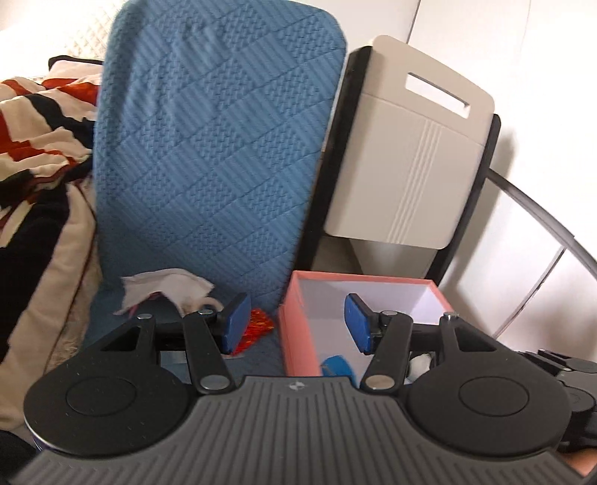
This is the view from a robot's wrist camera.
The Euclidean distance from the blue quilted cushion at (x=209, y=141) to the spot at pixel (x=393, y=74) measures 30 centimetres.
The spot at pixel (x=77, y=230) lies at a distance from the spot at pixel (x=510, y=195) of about 87 centimetres.
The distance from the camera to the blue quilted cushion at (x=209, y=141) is 38 centimetres.
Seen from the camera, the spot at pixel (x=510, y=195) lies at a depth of 52 centimetres.
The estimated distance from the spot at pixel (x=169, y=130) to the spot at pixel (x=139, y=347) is 38 centimetres.
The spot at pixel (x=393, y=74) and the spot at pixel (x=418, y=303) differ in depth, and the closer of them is the spot at pixel (x=393, y=74).
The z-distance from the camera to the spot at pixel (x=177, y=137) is 37 centimetres.
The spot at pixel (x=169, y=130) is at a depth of 36 centimetres.
